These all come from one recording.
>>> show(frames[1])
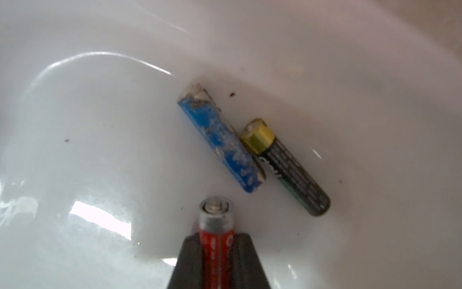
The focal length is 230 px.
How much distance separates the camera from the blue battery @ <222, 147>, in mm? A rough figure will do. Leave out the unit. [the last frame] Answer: 82
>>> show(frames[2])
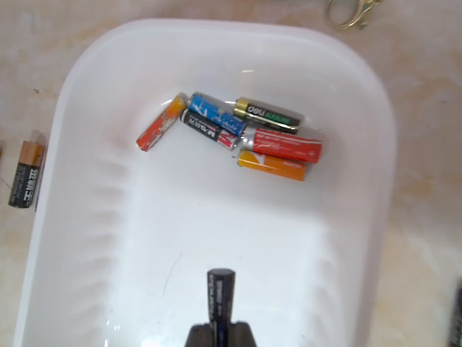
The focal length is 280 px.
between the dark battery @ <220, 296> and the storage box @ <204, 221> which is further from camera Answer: storage box
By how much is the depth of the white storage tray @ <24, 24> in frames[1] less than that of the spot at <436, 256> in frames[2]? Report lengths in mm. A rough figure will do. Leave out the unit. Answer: 102
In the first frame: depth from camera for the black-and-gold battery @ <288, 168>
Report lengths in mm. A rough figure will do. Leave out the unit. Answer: 90
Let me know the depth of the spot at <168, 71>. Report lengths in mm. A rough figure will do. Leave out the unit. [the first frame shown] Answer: 81
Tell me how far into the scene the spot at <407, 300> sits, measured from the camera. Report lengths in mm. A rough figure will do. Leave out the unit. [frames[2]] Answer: 171
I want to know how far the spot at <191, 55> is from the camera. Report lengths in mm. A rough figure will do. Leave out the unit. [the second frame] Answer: 163
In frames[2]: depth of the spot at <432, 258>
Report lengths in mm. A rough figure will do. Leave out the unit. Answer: 171
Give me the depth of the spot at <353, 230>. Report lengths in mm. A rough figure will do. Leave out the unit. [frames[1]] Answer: 116
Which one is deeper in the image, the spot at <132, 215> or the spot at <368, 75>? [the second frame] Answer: spot at <132, 215>
